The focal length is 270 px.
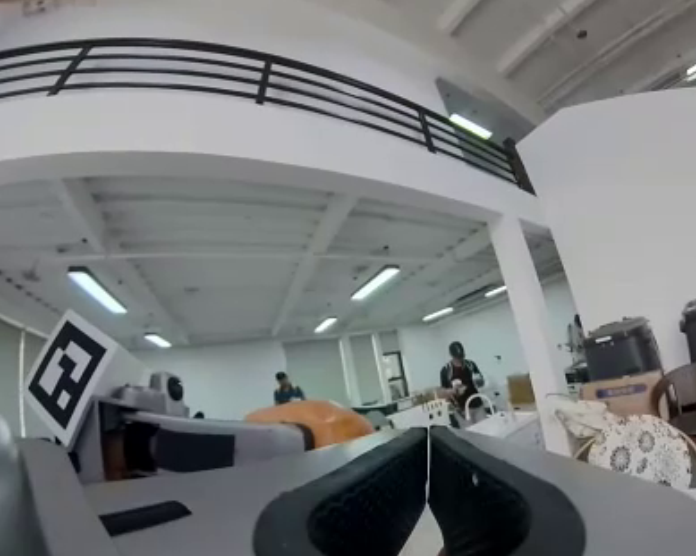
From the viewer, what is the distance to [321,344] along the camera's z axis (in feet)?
19.458

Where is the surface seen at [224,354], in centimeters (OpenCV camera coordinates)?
(-257.1, 151.4, 545.3)

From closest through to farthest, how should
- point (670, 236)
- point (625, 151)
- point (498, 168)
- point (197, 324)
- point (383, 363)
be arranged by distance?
point (670, 236)
point (625, 151)
point (498, 168)
point (197, 324)
point (383, 363)

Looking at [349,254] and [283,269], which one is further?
[283,269]

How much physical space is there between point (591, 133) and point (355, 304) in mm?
4455

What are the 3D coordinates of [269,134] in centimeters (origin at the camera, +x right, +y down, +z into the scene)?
(-47.1, -80.3, 149.1)

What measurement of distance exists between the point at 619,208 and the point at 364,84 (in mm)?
2722

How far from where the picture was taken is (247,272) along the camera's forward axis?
323.0 cm

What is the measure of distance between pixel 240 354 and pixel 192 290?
251.1 centimetres

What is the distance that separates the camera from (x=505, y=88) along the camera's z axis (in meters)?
3.888

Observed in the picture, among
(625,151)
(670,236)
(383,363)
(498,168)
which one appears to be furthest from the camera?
(383,363)

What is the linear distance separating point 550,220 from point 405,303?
3.286 m

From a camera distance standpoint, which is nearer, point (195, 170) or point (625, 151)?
point (195, 170)

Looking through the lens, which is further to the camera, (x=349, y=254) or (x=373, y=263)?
(x=373, y=263)

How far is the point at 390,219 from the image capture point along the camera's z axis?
2.591m

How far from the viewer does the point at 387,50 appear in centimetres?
284.6

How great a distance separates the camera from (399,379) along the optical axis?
209.93 inches

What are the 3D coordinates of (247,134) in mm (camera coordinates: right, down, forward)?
(-575, -777, 1437)

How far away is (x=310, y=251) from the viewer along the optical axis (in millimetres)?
2767

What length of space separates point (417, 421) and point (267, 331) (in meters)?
3.401

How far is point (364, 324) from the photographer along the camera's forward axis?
5570 millimetres

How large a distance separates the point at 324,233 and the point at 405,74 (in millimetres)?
2274

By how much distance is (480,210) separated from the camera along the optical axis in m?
2.089
